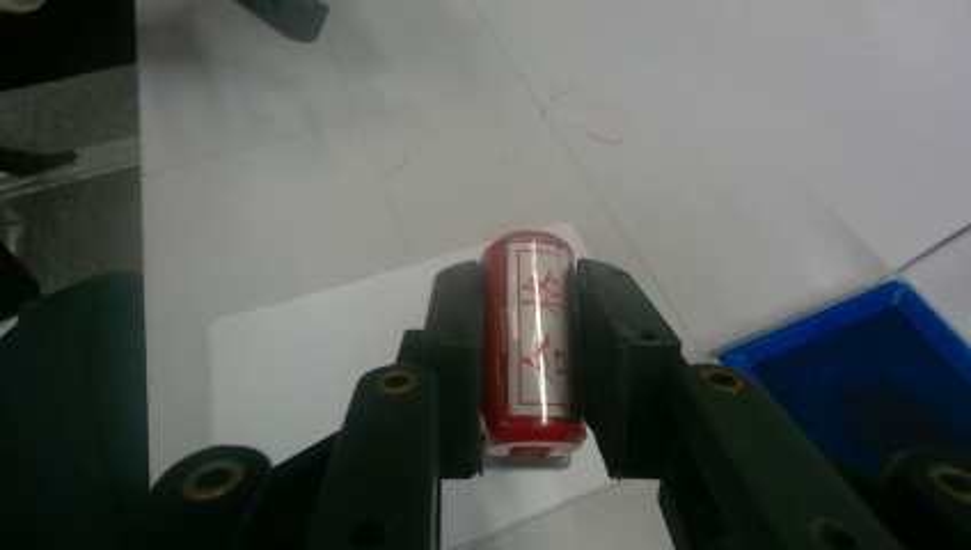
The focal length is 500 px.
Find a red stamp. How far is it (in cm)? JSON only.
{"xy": [530, 344], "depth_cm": 9.1}
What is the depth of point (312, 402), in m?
0.18
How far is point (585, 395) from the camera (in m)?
0.09
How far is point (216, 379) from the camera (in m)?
0.18
